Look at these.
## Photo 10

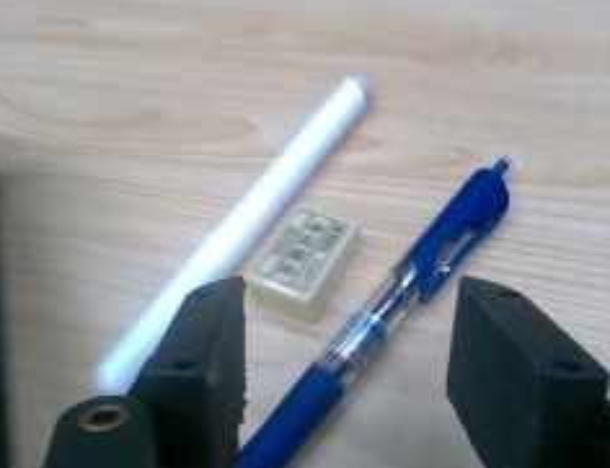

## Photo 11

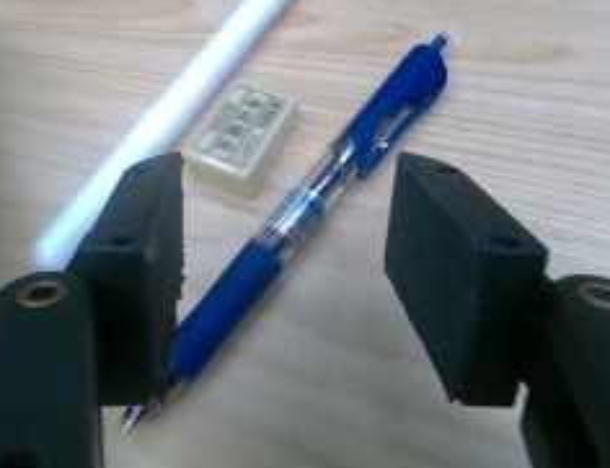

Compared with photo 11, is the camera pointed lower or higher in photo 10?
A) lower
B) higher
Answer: B
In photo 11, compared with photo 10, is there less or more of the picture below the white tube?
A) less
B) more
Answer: B
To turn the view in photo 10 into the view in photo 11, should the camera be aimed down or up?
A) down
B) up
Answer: A
